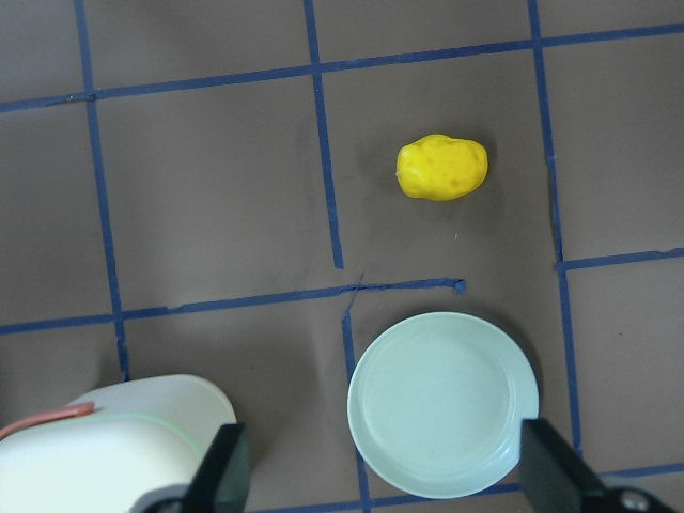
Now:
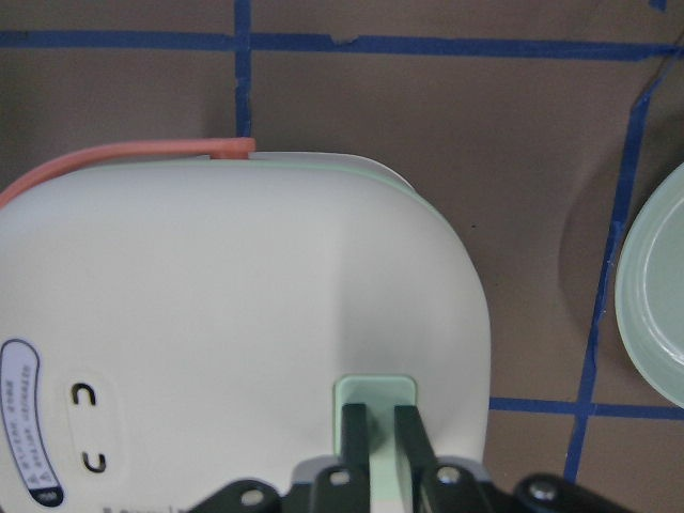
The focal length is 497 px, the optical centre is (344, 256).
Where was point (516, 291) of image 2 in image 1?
[304, 434]
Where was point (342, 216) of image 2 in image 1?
[126, 443]
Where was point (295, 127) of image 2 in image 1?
[154, 358]
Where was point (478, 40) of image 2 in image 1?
[248, 297]
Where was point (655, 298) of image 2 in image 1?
[381, 426]
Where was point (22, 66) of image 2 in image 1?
out of view
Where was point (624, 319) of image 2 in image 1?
[361, 443]
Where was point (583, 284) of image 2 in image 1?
[342, 424]
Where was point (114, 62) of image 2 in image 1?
[45, 338]
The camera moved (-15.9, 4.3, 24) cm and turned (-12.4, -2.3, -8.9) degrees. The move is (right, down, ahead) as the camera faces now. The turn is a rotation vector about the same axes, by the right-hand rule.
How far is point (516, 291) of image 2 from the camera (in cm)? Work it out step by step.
In image 1: (304, 434)
Lens distortion: small
Corrected for the turn = (304, 434) rotated by (12.4, 2.3, 8.9) degrees = (308, 313)
Disparity in x = 308 - 516 = -208 px
Pixels from centre = 308 - 344 = -36 px
Depth = (focal length * move right - pixels from centre * move ahead) / disparity = (497 * (-15.9) - (-36) * 24) / (-208) = (-7902.3 - (-864)) / (-208) = -7038.3 / (-208) = 33.8 cm
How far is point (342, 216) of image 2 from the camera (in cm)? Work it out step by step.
In image 1: (126, 443)
Lens distortion: small
Corrected for the turn = (126, 443) rotated by (12.4, 2.3, 8.9) degrees = (143, 295)
Disparity in x = 143 - 342 = -199 px
Pixels from centre = 143 - 344 = -201 px
Depth = (focal length * move right - pixels from centre * move ahead) / disparity = (497 * (-15.9) - (-201) * 24) / (-199) = (-7902.3 - (-4824)) / (-199) = -3078.3 / (-199) = 15.5 cm
